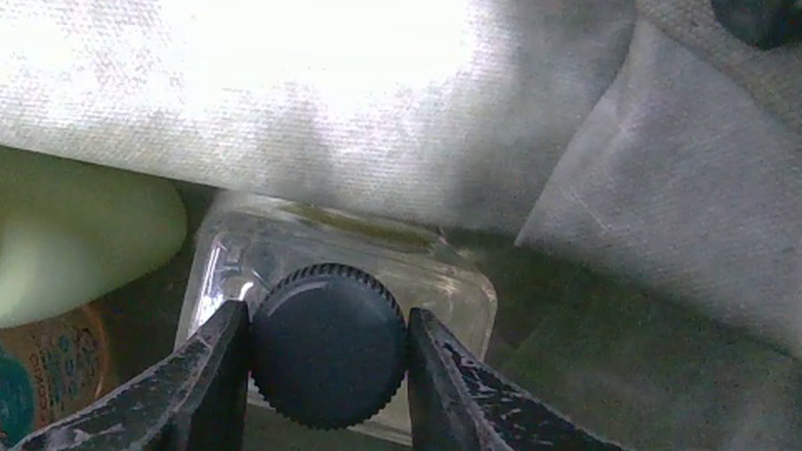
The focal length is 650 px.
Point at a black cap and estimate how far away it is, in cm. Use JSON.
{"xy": [328, 328], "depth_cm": 13.6}
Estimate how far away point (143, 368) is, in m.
0.324
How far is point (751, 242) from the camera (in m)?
0.094
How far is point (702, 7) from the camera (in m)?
0.092
